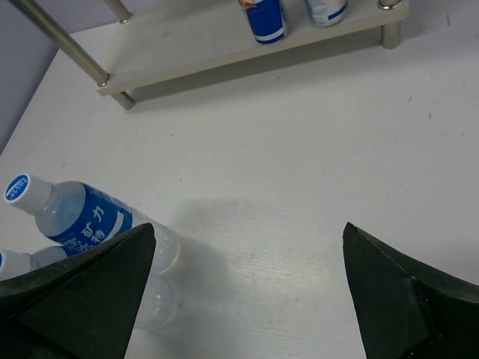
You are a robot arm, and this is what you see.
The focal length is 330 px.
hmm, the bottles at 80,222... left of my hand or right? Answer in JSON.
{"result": "left"}
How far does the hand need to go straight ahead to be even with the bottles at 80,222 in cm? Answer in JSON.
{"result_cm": 9}
